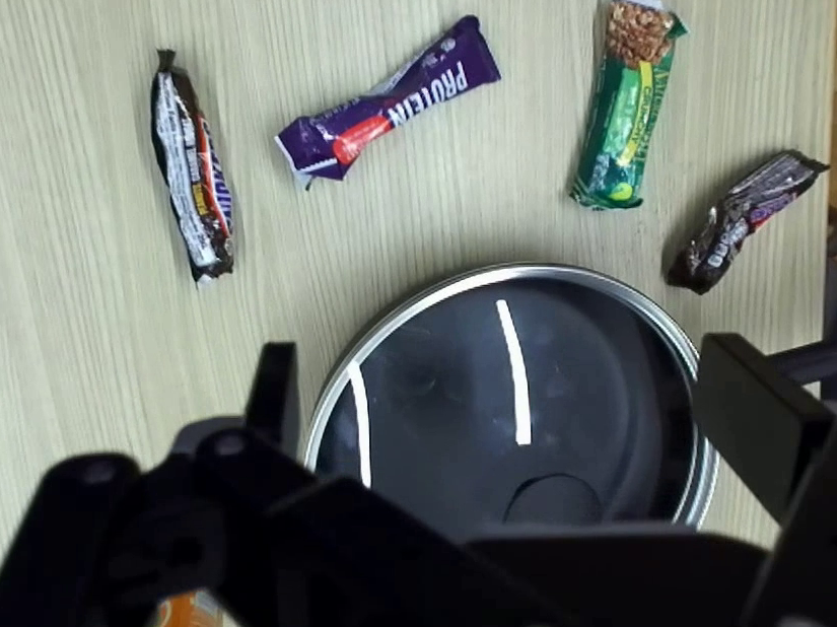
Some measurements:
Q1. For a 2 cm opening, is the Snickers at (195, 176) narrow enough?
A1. no

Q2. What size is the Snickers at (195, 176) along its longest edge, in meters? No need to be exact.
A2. 0.12

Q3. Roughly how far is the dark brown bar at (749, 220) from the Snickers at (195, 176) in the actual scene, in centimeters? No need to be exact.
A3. 38

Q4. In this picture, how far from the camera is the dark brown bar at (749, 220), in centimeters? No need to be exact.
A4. 52

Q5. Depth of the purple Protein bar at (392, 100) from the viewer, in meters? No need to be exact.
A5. 0.44

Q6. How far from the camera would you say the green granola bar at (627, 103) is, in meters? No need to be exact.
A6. 0.47

